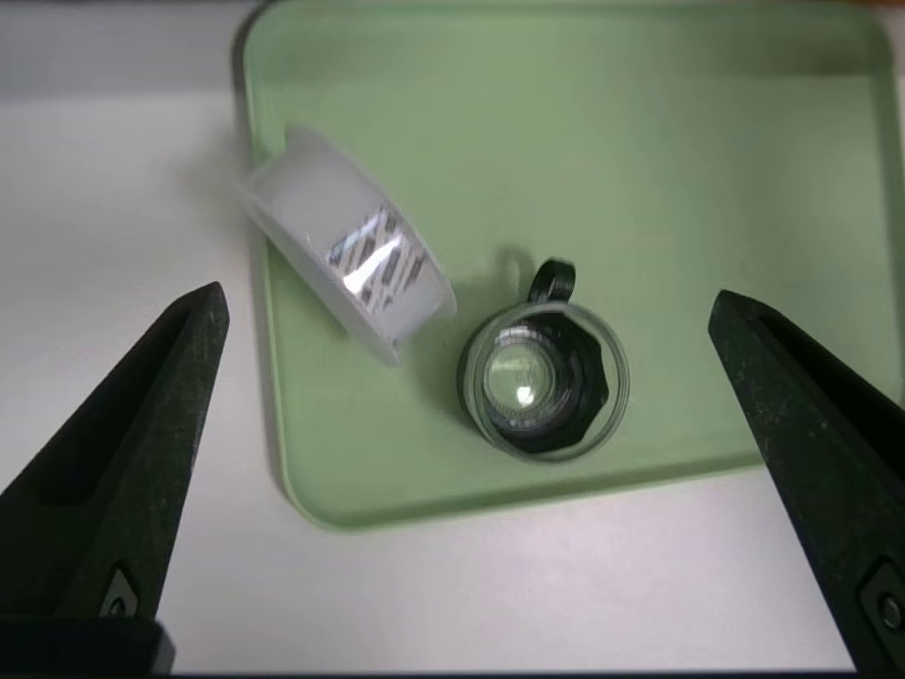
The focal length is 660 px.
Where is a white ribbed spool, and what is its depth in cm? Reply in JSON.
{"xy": [350, 246], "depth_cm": 23.6}
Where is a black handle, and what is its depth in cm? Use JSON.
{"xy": [553, 282], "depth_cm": 32.2}
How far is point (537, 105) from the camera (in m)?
0.359
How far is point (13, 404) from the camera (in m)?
0.302
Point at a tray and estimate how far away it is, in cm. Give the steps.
Position in the image: (679, 160)
Edge pixels: (554, 0), (610, 491)
Span in pixels = √((610 - 554)² + (491 - 0)²) = 494 px
True span ≈ 27.3 cm
Depth = focal length × true span / span in pixels = 660 × 27.3 / 494 = 36.5 cm
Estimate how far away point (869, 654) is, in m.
0.082
